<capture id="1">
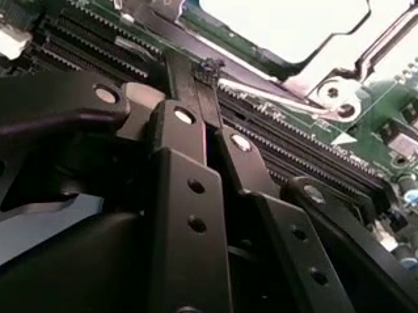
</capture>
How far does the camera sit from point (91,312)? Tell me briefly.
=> It's roughly 6.9 cm from the lens.
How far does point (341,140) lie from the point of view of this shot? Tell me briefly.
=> 18.9 cm from the camera.
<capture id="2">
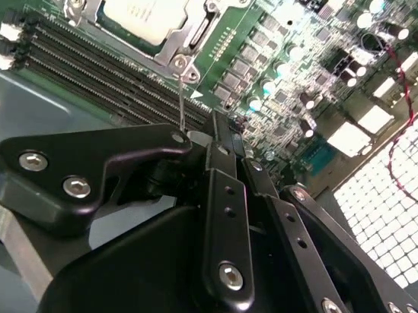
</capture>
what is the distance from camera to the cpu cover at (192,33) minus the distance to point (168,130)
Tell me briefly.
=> Depth difference is 6.8 cm.
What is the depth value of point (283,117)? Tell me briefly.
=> 21.5 cm, roughly.
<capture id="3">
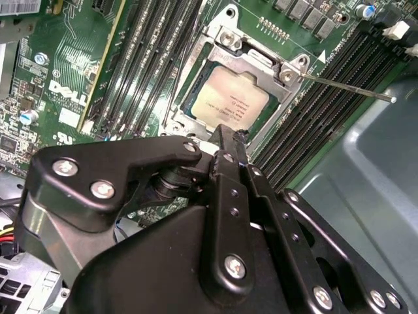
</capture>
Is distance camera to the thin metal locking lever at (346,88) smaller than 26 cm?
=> Yep
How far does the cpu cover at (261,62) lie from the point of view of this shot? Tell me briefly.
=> I'd say 16.3 cm.
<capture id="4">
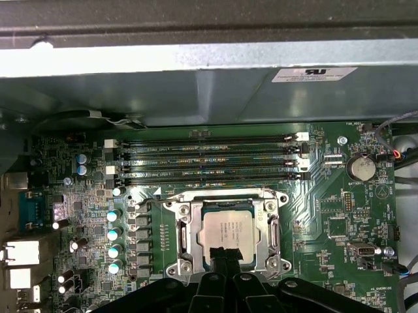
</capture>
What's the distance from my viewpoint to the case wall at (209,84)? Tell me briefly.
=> 11.4 cm, roughly.
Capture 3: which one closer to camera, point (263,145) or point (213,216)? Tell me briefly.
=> Closer: point (213,216)
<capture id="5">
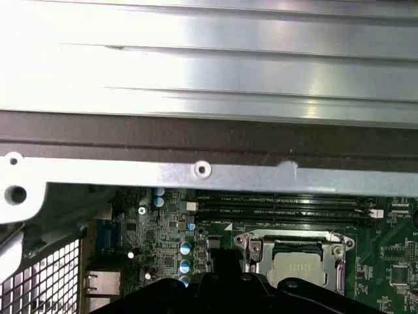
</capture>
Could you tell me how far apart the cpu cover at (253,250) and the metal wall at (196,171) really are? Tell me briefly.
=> Around 16.3 cm.
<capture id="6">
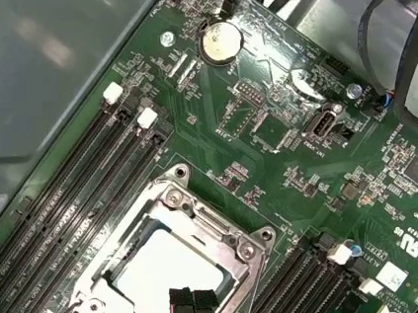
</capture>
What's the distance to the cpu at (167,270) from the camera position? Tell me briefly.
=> 19.6 cm, roughly.
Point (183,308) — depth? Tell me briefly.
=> About 13.7 cm from the camera.
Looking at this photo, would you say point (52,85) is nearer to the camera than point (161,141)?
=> Yep
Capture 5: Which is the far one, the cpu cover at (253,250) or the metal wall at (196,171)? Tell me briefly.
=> It's the cpu cover.
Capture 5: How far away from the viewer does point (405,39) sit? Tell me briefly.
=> The depth is 24.9 cm.
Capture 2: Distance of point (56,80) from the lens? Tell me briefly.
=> It's roughly 19.9 cm from the lens.
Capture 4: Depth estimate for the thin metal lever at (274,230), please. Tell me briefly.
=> About 20.6 cm.
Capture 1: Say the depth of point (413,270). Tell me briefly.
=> Estimated at 23.5 cm.
